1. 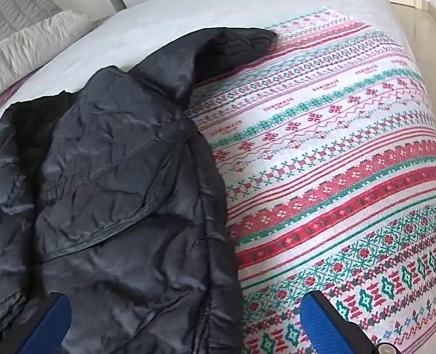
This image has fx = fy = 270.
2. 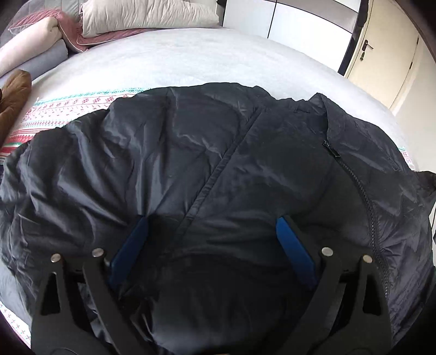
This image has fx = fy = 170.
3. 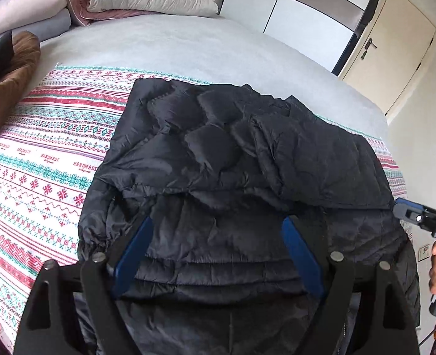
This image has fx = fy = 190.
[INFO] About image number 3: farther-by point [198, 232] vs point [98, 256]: 10.3 centimetres
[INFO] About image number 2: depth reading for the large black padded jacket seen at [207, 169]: 13.9 centimetres
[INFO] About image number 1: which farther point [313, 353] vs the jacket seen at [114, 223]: The jacket seen at [114, 223]
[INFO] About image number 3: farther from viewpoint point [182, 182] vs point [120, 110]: Point [120, 110]
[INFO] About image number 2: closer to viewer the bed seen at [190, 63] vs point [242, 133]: Point [242, 133]
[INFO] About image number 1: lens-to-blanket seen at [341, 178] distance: 23.1 centimetres
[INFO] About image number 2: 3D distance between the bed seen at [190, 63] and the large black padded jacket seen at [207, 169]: 34.9 centimetres
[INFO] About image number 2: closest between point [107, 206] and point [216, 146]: Point [107, 206]
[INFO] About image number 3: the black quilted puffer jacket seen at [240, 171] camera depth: 21.4 centimetres
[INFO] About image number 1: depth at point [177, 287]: 16.8 centimetres
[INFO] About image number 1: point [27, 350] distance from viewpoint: 5.6 centimetres
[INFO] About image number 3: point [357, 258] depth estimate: 19.9 centimetres
